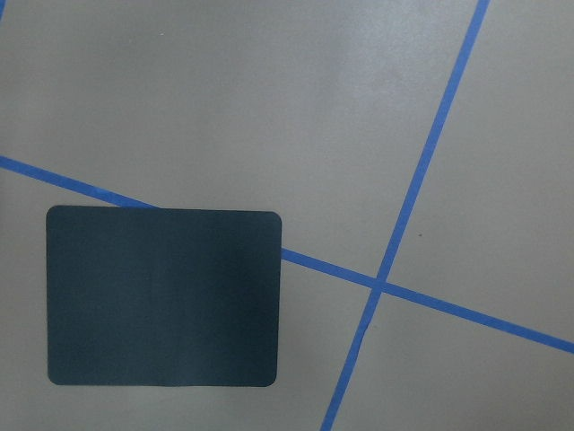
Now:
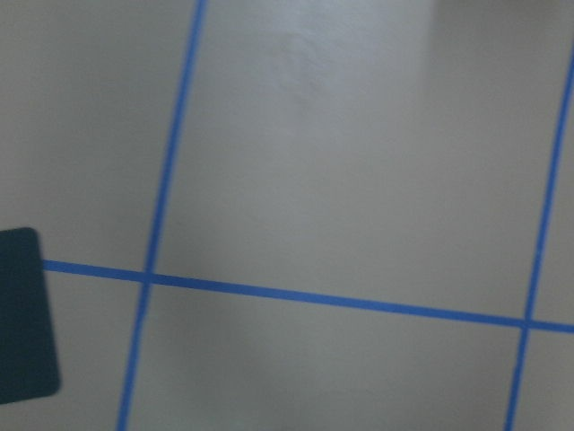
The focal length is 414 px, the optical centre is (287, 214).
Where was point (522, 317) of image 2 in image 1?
out of view
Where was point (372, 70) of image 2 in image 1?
out of view
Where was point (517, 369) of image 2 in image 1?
out of view
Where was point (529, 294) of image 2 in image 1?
out of view
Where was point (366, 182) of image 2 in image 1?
out of view
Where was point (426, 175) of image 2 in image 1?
out of view
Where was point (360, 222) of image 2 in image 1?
out of view
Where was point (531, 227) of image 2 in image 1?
out of view
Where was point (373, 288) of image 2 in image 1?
out of view
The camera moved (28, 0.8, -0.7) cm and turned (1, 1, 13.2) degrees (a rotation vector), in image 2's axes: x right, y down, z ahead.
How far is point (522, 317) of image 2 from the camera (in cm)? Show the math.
Match in image 1: out of view, so can't triangulate
Estimated depth: about 44.0 cm
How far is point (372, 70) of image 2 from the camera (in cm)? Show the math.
Match in image 1: out of view, so can't triangulate
Estimated depth: about 41.2 cm
